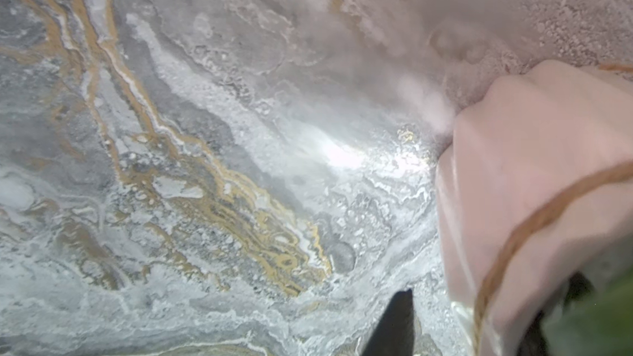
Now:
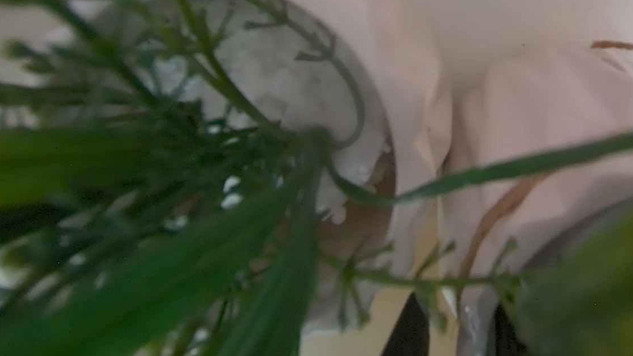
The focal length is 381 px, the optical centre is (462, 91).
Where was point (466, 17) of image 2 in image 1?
out of view
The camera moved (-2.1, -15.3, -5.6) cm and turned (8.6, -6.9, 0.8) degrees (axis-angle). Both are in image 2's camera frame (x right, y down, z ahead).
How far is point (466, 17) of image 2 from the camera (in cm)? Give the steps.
Same point in image 1: out of view, so can't triangulate
Depth ≈ 15.4 cm
